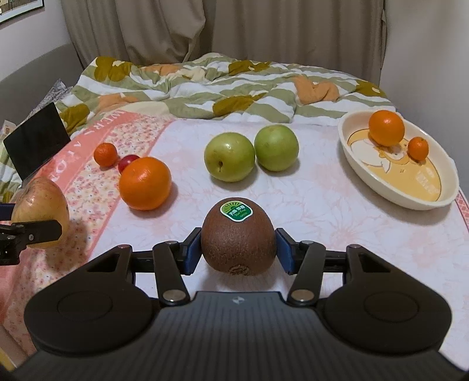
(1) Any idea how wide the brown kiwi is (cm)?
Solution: 4.4cm
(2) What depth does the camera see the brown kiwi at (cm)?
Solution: 11.5cm
